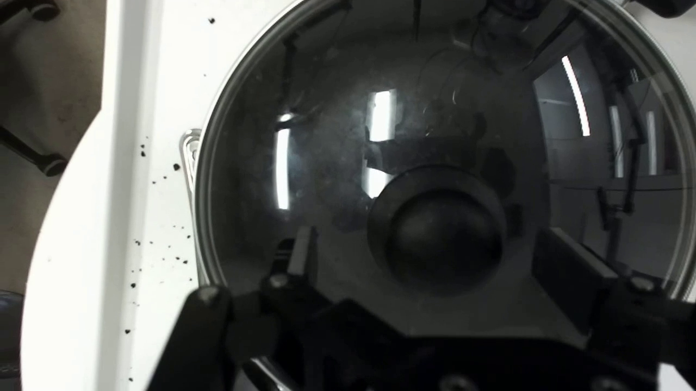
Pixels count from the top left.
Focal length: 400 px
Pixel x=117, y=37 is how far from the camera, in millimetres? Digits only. 315
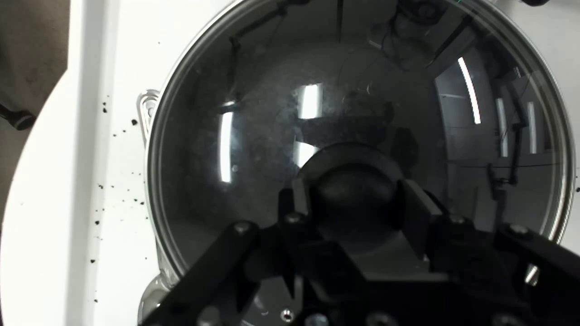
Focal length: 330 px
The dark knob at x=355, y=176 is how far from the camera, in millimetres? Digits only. 160
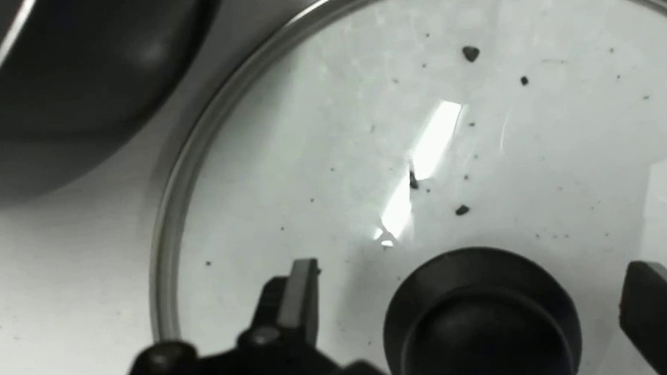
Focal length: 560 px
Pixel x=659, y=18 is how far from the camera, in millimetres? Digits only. 186
